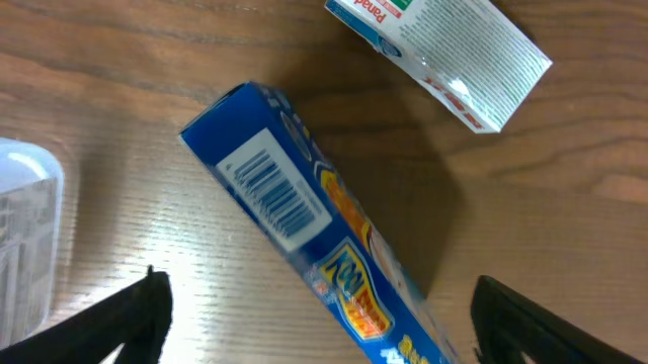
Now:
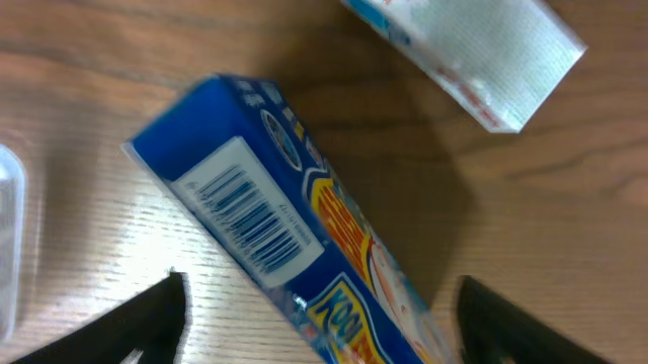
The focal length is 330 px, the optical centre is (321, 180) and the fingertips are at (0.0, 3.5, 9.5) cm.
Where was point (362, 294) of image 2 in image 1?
[363, 256]
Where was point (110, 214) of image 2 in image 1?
[136, 211]
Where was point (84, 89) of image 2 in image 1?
[116, 100]
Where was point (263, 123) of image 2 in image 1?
[283, 121]
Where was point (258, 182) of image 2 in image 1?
[280, 164]
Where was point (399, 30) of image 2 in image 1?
[391, 44]
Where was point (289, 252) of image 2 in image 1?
[304, 220]
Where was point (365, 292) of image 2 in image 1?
[365, 255]
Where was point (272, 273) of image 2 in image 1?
[291, 237]
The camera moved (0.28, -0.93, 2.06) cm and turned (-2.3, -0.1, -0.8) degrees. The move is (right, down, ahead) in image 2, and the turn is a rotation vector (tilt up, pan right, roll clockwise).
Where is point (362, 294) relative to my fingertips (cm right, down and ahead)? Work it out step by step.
Same point in image 1: (363, 256)
Lens distortion: small
With the camera's turn undone = (363, 256) rotated by (2.3, 0.1, 0.8) degrees = (362, 243)
Disparity in y = 243 - 294 = -51 px
Pixels from centre = 243 - 180 = 63 px
Depth = (focal length * move down - pixels from centre * move ahead) / disparity = (330 * (-0.93) - 63 * 2.06) / (-51) = (-306.9 - 129.78) / (-51) = -436.68 / (-51) = 8.6 cm
Right of the camera = (x - centre x) * depth / focal length = (362 - 321) * 8.6 / 330 = 1.1 cm
Down from the camera = (y - centre y) * depth / focal length = (294 - 180) * 8.6 / 330 = 3.0 cm
From the fingertips = (right, down, depth) - fingertips = (1.1, 3.0, 8.6) - (0.0, 3.5, 9.5) = (1.1, -0.5, -0.9) cm
Would the fingertips close on that exact spot? yes
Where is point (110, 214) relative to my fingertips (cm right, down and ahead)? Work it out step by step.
Same point in image 1: (136, 211)
Lens distortion: small
With the camera's turn undone = (136, 211) rotated by (2.3, 0.1, 0.8) degrees = (137, 195)
Disparity in x = 137 - 110 = 27 px
Pixels from centre = 137 - 321 = -184 px
Depth = (focal length * move right - pixels from centre * move ahead) / disparity = (330 * 0.28 - (-184) * 2.06) / 27 = (92.4 - (-379.04)) / 27 = 471.44 / 27 = 17.5 cm
Right of the camera = (x - centre x) * depth / focal length = (110 - 321) * 17.5 / 330 = -11.2 cm
Down from the camera = (y - centre y) * depth / focal length = (214 - 180) * 17.5 / 330 = 1.8 cm
From the fingertips = (right, down, depth) - fingertips = (-11.2, 1.8, 17.5) - (0.0, 3.5, 9.5) = (-11.2, -1.7, 8.0) cm
Would the fingertips close on that exact spot? no
